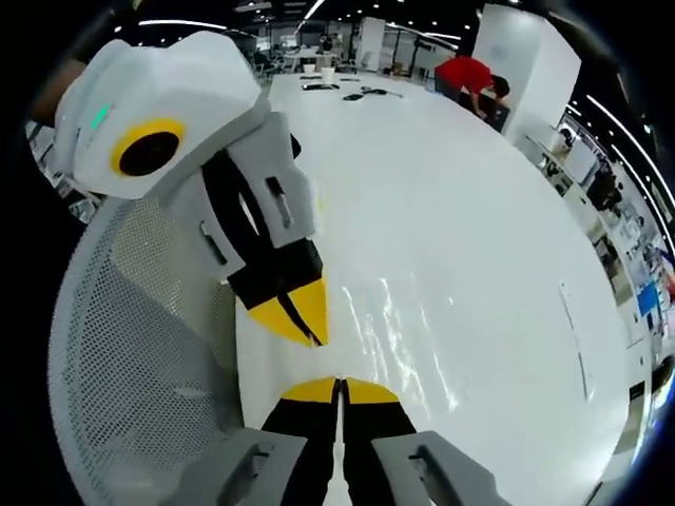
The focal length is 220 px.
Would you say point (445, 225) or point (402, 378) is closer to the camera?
point (402, 378)

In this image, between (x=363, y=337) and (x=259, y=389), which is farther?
(x=363, y=337)

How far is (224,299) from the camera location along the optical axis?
228 mm

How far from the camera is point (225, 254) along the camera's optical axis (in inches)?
3.83

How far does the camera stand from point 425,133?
1.732 ft

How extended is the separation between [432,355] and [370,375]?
73 millimetres

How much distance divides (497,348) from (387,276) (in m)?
0.179

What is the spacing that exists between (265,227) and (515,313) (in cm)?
34.5

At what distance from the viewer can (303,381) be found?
0.190 meters

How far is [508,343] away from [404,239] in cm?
21.1

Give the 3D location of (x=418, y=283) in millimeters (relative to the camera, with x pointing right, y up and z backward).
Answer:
(97, -15, -259)

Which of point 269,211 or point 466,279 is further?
point 466,279

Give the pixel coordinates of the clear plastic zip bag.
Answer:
[396, 337]

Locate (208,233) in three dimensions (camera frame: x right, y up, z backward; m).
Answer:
(-0.062, 0.018, -0.092)

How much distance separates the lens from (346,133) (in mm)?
451

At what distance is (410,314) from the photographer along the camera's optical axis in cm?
23.7

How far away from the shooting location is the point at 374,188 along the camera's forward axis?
1.128ft

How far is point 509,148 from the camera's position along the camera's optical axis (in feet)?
2.289
